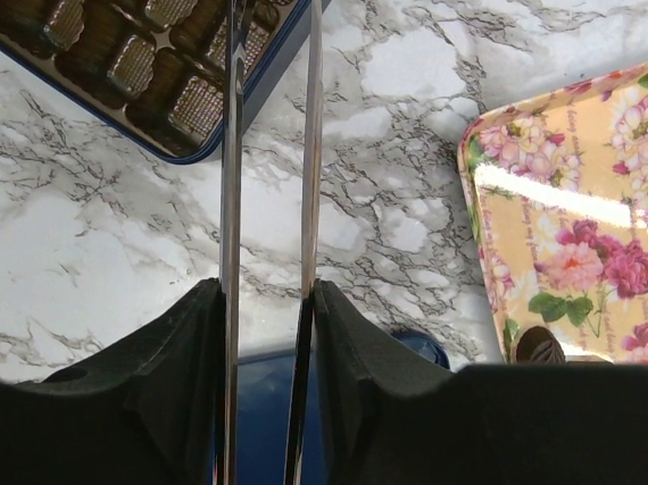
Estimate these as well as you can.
Q: Which half of the photo could be discarded by mistake without losing the part of the dark blue gridded box at 123,32, left or right?
A: Right
Q: Which side edge, right or left, would the dark blue gridded box at 123,32 leave the frame through if it took the longest horizontal path out?
A: Right
